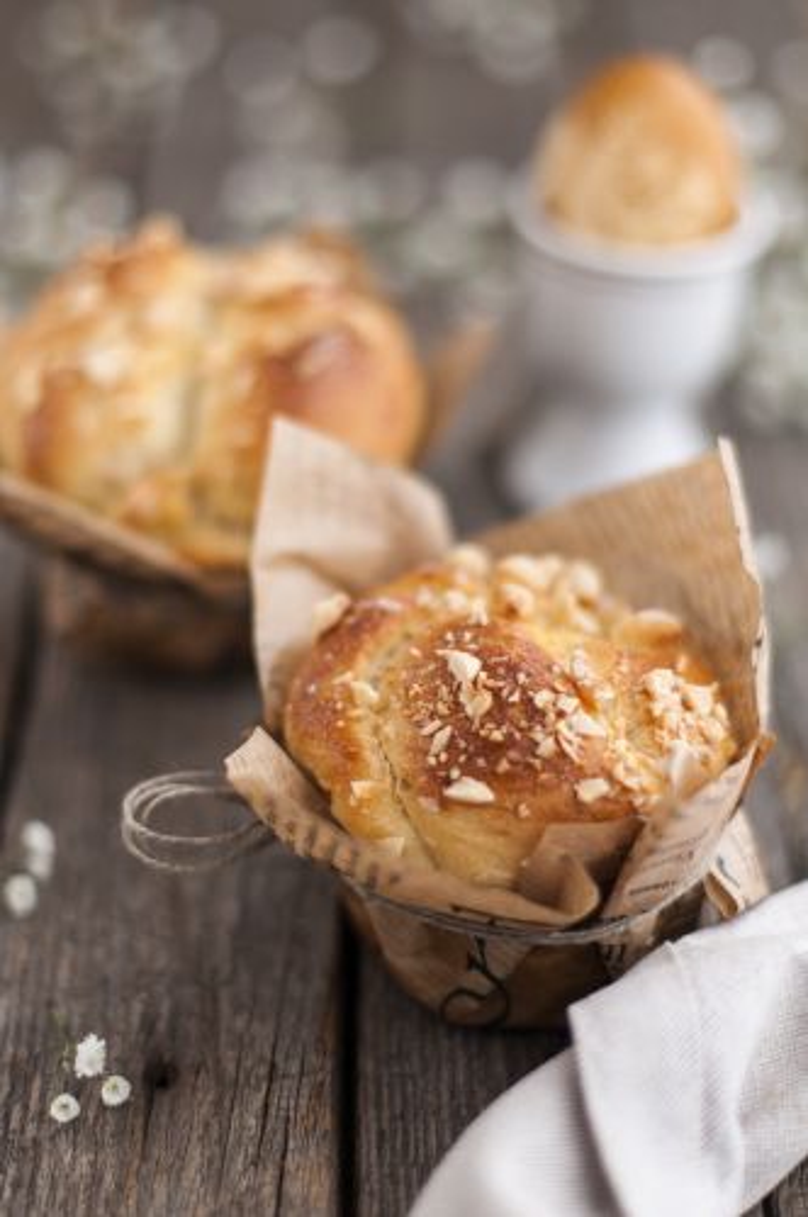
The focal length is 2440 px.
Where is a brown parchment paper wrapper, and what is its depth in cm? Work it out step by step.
Location: (568, 865)
Edge pixels: (412, 475), (602, 982)
Size in pixels = sqrt((602 - 412)^2 + (982 - 475)^2) = 541 px
Physical size ≈ 9.3 cm
Depth = focal length * physical size / size in pixels = 2440 * 9.3 / 541 = 41.9 cm
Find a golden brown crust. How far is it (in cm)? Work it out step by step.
Location: (500, 709)
Edge pixels: (285, 719), (719, 704)
Size in pixels = sqrt((719 - 285)^2 + (719 - 704)^2) = 434 px
Physical size ≈ 7.3 cm
Depth = focal length * physical size / size in pixels = 2440 * 7.3 / 434 = 41.0 cm
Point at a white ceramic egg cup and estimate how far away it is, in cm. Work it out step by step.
Location: (624, 349)
Edge pixels: (526, 505), (755, 195)
Size in pixels = sqrt((755 - 526)^2 + (505 - 195)^2) = 385 px
Physical size ≈ 8.7 cm
Depth = focal length * physical size / size in pixels = 2440 * 8.7 / 385 = 55.1 cm
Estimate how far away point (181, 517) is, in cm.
48.1
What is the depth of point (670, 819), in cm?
38.1
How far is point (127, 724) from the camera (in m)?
0.500
